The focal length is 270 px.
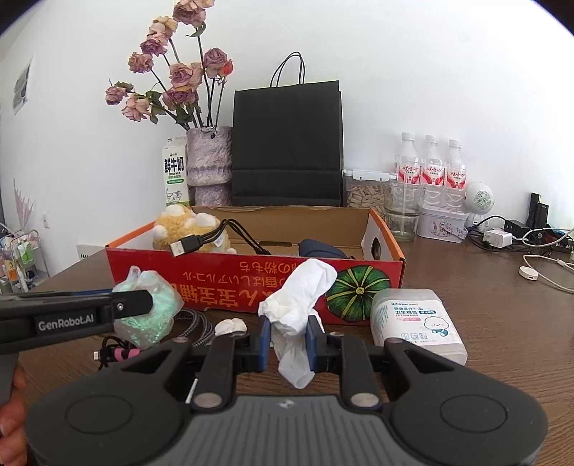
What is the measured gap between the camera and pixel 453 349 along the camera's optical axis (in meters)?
0.151

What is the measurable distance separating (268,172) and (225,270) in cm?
38.8

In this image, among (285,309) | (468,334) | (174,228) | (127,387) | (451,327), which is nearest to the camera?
(127,387)

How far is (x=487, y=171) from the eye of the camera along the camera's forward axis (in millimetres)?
522

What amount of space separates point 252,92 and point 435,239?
523mm

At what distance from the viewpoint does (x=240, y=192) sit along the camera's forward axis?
606 millimetres

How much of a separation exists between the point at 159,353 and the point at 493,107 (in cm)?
81.0

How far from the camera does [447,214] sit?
0.477 meters

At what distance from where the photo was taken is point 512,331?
208mm

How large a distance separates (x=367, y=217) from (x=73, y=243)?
137.3cm

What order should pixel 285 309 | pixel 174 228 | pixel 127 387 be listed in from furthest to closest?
pixel 174 228 > pixel 285 309 > pixel 127 387

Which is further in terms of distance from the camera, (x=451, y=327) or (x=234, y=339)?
(x=451, y=327)

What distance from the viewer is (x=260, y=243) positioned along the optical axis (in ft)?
1.548

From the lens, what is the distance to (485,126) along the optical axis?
0.481 metres

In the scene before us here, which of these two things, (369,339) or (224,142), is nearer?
(369,339)

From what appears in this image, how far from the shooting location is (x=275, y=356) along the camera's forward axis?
21.1cm

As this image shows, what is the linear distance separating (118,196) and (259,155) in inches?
25.49

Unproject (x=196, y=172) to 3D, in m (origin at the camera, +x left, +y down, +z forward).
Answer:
(0.226, -0.212, 0.608)

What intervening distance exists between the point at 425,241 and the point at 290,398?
52.2cm

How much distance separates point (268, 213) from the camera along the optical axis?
0.449 metres

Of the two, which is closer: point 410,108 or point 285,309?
point 285,309

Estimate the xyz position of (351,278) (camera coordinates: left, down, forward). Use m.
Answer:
(-0.055, 0.017, 0.226)

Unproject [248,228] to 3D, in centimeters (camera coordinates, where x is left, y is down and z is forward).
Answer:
(6.9, -5.4, 46.6)
